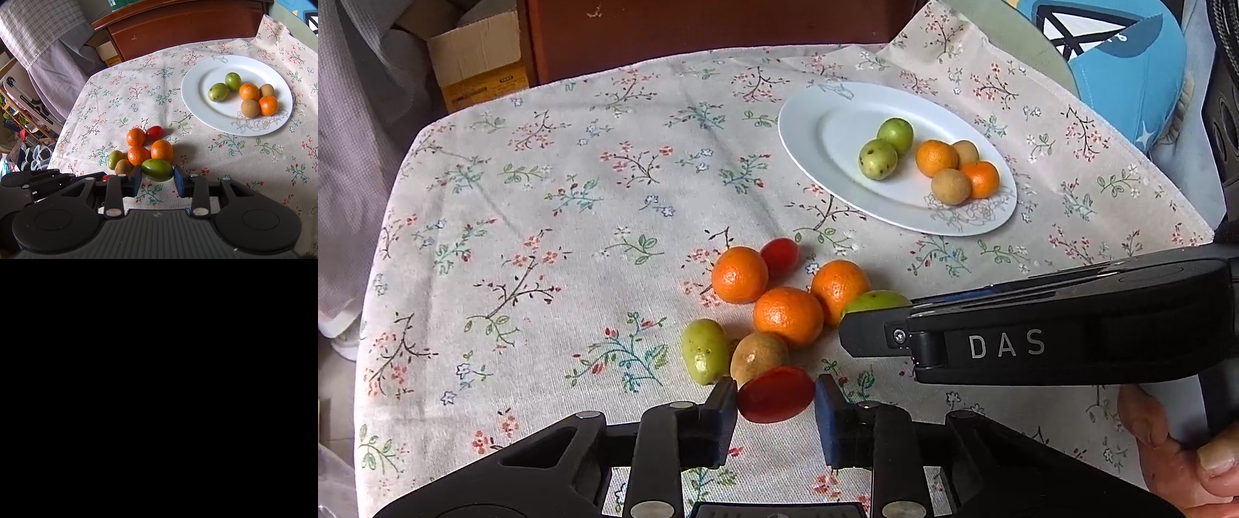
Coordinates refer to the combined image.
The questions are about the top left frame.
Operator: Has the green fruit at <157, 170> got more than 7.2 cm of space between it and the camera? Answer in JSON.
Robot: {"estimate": true}
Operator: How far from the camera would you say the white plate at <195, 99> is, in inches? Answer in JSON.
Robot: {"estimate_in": 9.2}
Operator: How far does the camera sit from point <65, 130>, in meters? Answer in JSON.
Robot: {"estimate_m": 0.322}
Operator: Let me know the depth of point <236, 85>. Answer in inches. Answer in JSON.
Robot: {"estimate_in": 8.2}
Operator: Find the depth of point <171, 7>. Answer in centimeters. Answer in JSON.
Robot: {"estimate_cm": 26.1}
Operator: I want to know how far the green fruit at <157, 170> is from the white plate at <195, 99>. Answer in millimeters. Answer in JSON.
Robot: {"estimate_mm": 146}
